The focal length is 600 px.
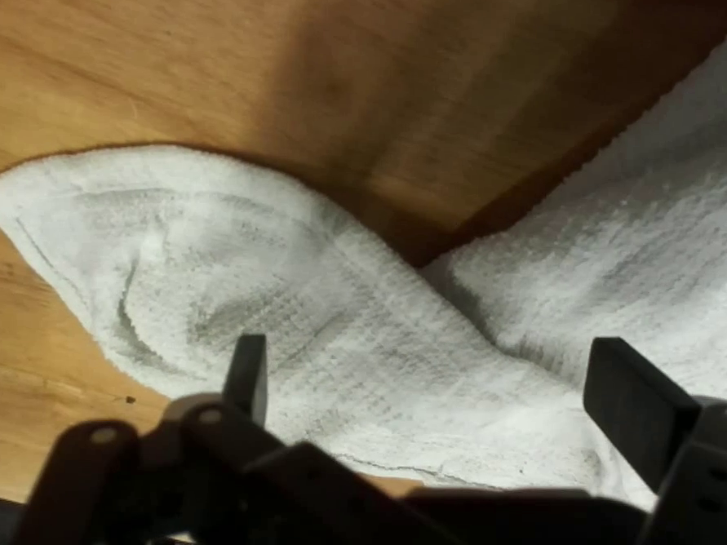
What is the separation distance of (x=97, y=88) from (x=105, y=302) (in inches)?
2.89

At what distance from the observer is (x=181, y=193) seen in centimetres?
18.7

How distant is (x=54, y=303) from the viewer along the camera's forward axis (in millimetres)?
230

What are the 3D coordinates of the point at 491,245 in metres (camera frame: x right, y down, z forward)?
(0.040, -0.009, 0.191)

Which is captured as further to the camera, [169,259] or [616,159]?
[169,259]

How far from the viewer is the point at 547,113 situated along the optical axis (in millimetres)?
169

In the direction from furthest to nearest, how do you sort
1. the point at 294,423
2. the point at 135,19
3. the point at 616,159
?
the point at 294,423, the point at 616,159, the point at 135,19

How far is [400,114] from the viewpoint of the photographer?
0.560 feet

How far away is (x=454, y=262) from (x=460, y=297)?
12 millimetres

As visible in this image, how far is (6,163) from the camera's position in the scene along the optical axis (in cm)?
18.5

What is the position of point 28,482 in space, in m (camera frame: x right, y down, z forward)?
(-0.198, 0.124, 0.339)

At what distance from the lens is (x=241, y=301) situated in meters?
0.21

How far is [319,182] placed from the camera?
0.19 metres

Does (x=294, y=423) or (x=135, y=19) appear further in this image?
(x=294, y=423)

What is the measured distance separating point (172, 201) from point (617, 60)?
13.3 cm

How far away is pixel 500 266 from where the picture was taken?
19.0 centimetres

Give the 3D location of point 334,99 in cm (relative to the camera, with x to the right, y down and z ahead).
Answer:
(-0.8, -4.8, 16.8)

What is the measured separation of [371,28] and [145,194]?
3.38 inches

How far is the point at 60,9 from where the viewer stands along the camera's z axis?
151 mm

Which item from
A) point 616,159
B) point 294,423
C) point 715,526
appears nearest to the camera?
point 715,526

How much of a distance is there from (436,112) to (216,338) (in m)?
0.11

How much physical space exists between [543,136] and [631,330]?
0.248 ft

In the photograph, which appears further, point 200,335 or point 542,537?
point 200,335
